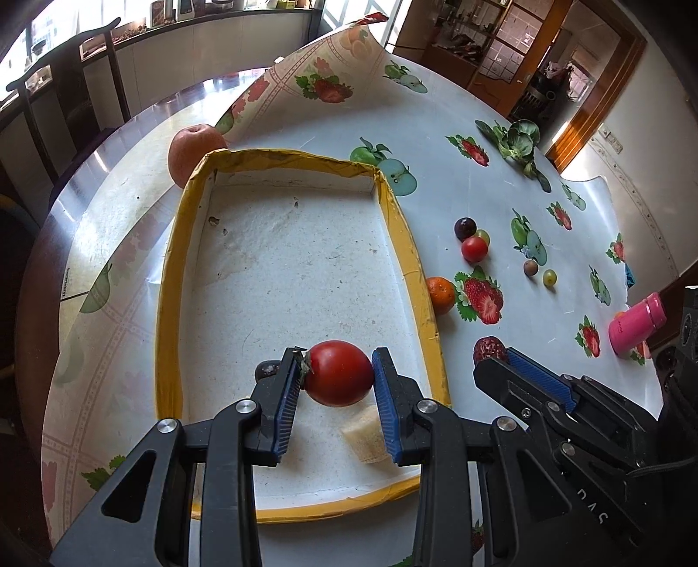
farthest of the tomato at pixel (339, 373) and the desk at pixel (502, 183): the desk
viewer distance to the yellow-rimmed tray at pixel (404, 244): 9.2 inches
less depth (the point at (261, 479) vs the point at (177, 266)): the point at (261, 479)
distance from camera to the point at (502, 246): 12.4 inches
